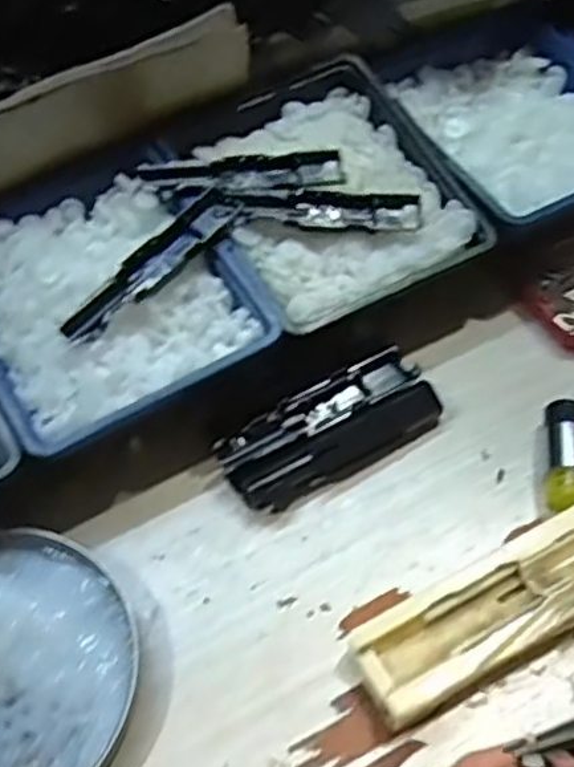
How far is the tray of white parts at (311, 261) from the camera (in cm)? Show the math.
Endpoints: (235, 251), (433, 156)
True span ≈ 13.0 cm
Apparent span = √((433 - 235)² + (251 - 156)²) = 220 px
Focal length ≈ 810 px
Depth = focal length × true span / apparent span = 810 × 13.0 / 220 = 47.9 cm
